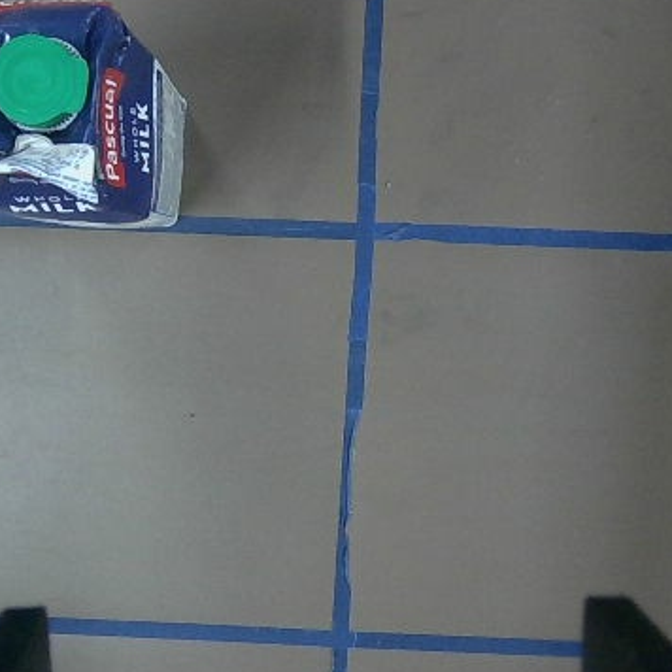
How much should the claw move across and up or down to aim at the milk located at (72, 127), in mm? Digits only. Count left and down as positive.

(73, -103)

How far to go forward till I'm level with the milk located at (72, 127), in mm? Digits only.

160

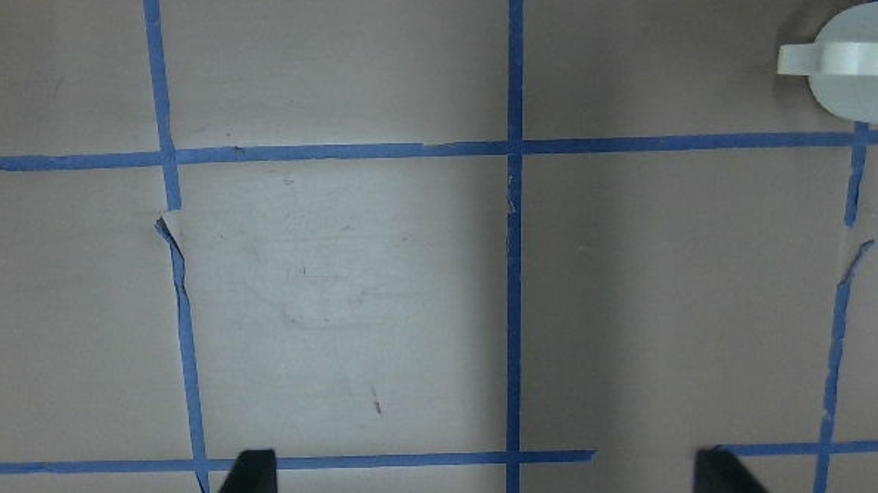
How much should the claw move across and up or down to aim at the cup located at (861, 64), in mm? Digits only. Count left and down as positive.

(-228, -119)

How far to go forward till I'm level with the cup located at (861, 64), in mm? Digits only.

238

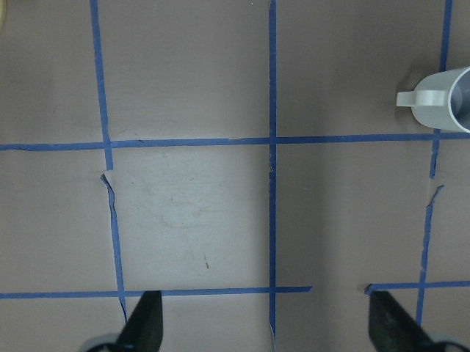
How much should the claw move across and up or down to aim at the cup, in mm? Digits only. Use signs: + is left and down.

(-230, -121)

How far to go forward till I'm level with the cup, in mm? Digits only.

256

